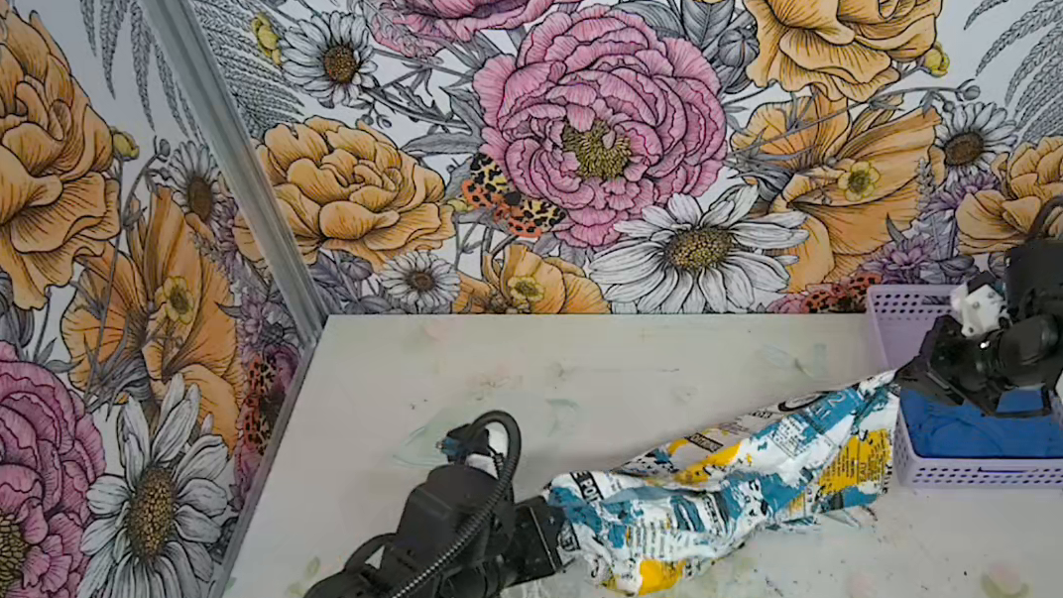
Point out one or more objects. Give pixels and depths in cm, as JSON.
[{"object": "white teal yellow printed garment", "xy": [647, 521], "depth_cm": 76.8}, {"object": "lavender plastic laundry basket", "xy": [905, 316], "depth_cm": 120.7}, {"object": "blue cloth garment", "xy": [947, 425], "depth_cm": 105.4}]
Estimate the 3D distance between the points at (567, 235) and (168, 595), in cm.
70.6
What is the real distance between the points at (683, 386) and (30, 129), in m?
0.813
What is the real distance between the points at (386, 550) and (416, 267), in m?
0.750
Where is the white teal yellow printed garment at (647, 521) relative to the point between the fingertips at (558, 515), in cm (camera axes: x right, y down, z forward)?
8.7, 1.1, 2.7
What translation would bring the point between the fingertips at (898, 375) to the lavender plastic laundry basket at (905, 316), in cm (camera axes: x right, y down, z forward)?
13.2, -10.0, 35.9
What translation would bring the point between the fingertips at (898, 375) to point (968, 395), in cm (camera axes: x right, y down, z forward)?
3.8, 2.2, -9.5
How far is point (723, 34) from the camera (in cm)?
92.2
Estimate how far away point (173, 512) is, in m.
0.903
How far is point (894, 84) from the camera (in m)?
0.973
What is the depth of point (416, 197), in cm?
110.0
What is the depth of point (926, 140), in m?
1.033
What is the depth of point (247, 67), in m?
0.949
